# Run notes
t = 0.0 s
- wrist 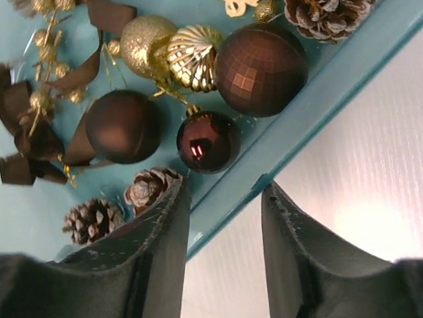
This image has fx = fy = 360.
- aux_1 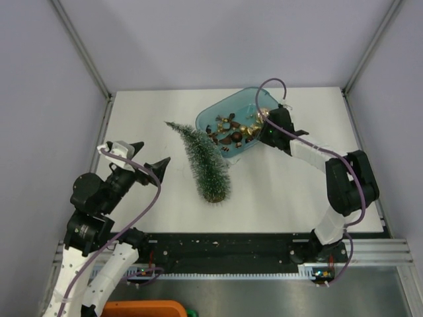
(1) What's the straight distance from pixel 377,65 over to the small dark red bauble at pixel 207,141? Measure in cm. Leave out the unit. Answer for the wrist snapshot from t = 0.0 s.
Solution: 9.6
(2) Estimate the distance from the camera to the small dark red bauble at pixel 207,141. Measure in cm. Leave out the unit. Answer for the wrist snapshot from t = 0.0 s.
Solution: 19.2
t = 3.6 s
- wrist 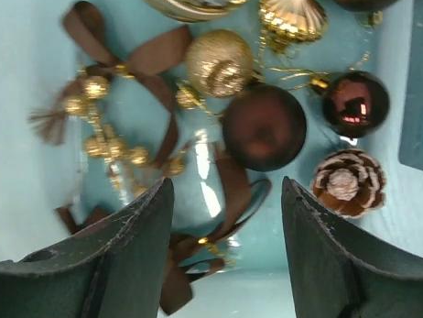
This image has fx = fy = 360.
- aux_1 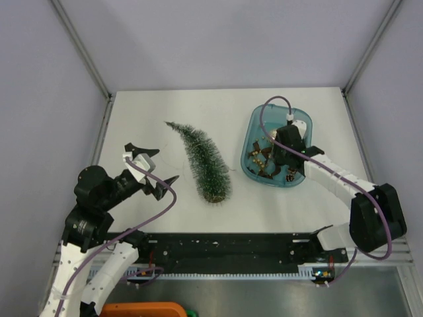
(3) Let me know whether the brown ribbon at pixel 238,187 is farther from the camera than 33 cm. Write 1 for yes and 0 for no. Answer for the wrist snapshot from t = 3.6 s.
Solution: 0
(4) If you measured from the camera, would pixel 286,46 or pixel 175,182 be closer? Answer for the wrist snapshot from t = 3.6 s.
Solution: pixel 286,46
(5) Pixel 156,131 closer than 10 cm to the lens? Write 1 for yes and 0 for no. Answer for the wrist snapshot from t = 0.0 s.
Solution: 0
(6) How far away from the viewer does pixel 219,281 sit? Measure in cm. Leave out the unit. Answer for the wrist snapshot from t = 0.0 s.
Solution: 24.8
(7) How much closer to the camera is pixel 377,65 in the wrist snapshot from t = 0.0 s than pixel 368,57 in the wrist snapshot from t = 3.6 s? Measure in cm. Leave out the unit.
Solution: 3.0
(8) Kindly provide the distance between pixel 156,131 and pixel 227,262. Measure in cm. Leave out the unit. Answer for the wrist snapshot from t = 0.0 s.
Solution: 9.8
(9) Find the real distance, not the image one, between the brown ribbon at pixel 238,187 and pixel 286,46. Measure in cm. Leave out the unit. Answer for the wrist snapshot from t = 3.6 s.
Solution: 8.8
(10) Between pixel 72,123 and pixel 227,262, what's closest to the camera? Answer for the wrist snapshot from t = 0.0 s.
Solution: pixel 227,262
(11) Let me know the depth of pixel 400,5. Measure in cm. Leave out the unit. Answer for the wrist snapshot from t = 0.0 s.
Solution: 16.0
